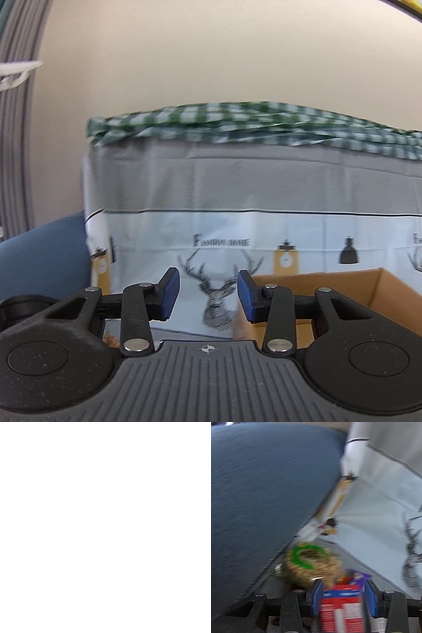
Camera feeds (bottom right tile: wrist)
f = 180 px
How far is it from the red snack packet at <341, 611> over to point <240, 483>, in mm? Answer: 197 mm
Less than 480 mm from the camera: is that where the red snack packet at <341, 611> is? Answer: Yes
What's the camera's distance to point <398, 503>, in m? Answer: 0.42 m
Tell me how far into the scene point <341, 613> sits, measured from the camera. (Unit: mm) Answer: 220 mm
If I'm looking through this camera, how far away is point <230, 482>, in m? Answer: 0.13 m
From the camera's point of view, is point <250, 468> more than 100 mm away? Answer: Yes
